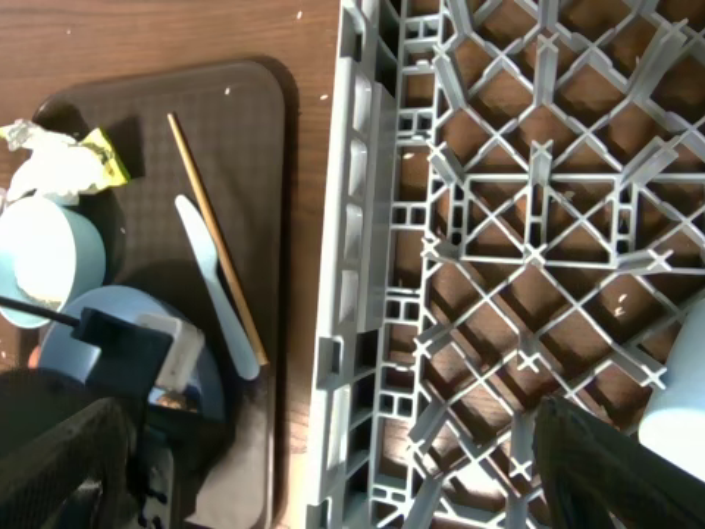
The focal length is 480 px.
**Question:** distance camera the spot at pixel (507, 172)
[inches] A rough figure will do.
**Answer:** The spot at pixel (507, 172) lies at roughly 13 in from the camera.

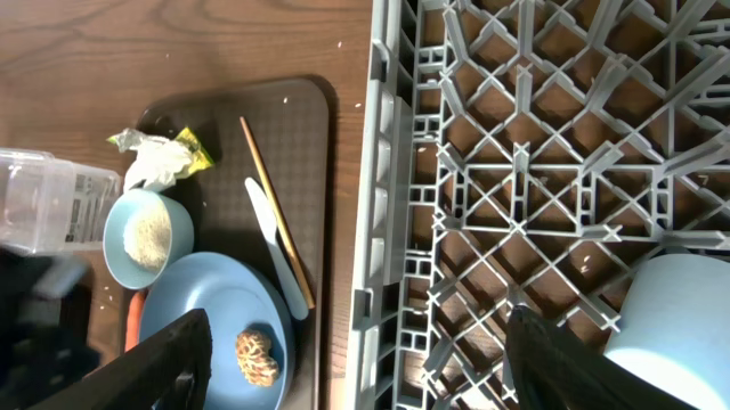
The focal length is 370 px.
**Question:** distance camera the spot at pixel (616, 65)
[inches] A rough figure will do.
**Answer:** The spot at pixel (616, 65) lies at roughly 9 in from the camera.

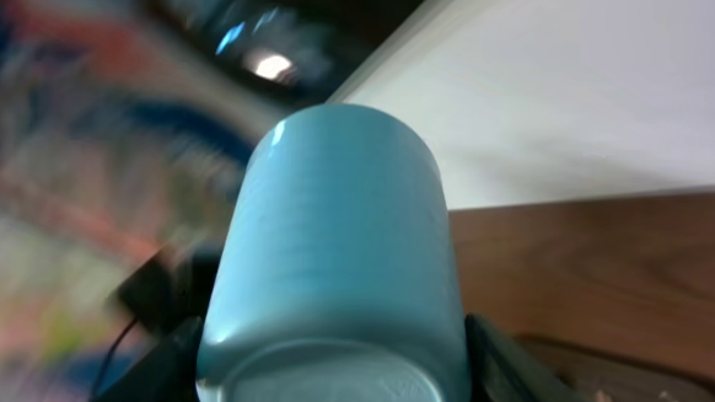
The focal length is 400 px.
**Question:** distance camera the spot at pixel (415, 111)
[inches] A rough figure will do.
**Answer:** The spot at pixel (415, 111) lies at roughly 24 in from the camera.

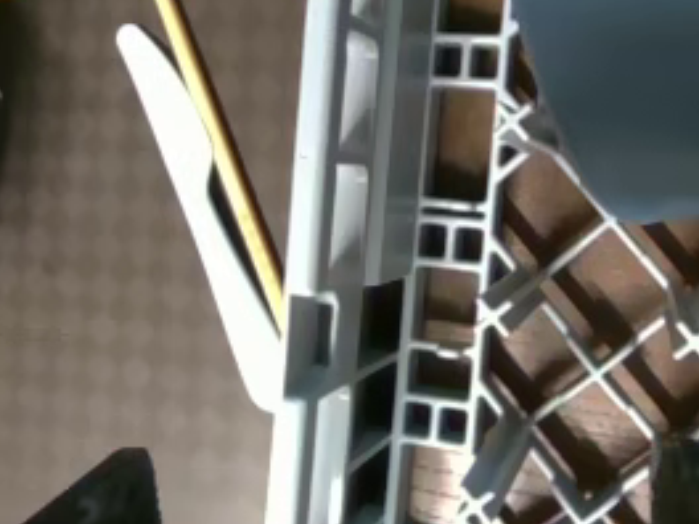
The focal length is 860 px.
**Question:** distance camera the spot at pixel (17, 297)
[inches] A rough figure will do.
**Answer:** The spot at pixel (17, 297) lies at roughly 16 in from the camera.

